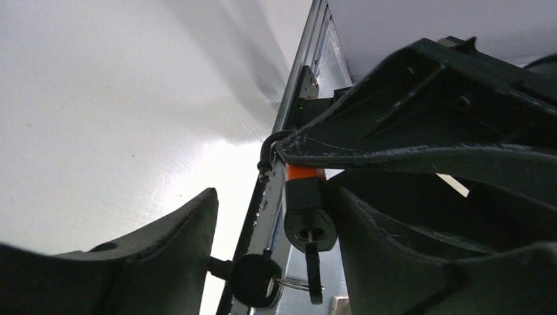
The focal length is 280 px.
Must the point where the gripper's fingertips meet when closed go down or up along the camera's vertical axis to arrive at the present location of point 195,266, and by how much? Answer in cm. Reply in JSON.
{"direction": "down", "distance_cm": 2.4}

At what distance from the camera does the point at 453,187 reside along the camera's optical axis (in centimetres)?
15.0

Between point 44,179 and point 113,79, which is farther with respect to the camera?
point 113,79

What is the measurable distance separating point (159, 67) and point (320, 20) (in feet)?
1.481

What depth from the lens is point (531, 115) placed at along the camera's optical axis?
0.310 feet

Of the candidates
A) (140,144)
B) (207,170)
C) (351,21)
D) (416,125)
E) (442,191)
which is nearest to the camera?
(416,125)

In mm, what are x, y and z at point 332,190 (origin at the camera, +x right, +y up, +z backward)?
(23, -15, -129)

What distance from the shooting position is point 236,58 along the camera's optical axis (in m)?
0.361

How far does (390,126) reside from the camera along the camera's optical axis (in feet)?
0.398

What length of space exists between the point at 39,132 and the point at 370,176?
212 mm

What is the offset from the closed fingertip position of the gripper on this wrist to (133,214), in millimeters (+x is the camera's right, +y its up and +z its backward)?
(-123, -30, -90)

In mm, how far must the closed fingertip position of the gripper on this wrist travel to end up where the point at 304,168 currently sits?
28

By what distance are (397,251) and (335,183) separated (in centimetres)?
9.7

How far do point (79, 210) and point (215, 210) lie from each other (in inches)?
5.03

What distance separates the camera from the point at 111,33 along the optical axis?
8.76 inches

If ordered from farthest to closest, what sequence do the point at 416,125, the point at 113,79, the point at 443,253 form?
1. the point at 113,79
2. the point at 416,125
3. the point at 443,253

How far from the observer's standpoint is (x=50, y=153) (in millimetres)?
187

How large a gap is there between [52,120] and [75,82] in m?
0.032

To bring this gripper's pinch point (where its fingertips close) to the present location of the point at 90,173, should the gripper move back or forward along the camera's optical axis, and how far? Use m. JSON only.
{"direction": "forward", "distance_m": 0.060}

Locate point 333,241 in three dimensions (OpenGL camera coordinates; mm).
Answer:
(26, -40, -136)

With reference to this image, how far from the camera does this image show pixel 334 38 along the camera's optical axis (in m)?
0.675

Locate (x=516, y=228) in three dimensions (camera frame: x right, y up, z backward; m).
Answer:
(0.108, -0.032, -0.128)

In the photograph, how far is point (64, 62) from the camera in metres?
0.193

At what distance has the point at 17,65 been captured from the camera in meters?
0.172

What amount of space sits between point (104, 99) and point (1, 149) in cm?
7.2

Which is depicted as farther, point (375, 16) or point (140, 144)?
point (375, 16)

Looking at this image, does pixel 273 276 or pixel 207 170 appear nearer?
pixel 273 276
